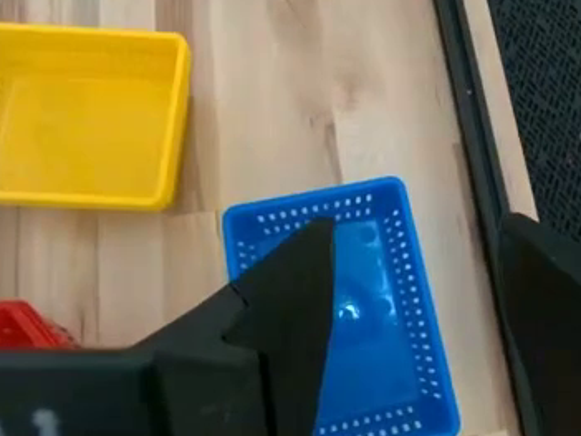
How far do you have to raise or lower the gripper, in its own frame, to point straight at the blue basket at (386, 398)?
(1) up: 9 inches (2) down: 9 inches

(2)

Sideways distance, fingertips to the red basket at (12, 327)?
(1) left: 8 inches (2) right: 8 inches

(1)

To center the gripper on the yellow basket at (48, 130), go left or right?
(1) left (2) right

(1)

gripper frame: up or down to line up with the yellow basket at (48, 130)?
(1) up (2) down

(2)

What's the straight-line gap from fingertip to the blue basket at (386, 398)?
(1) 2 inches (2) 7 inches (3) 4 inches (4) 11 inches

(4)

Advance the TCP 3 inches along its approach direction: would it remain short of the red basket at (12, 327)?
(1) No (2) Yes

(2)

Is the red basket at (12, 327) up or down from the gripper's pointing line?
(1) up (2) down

(2)

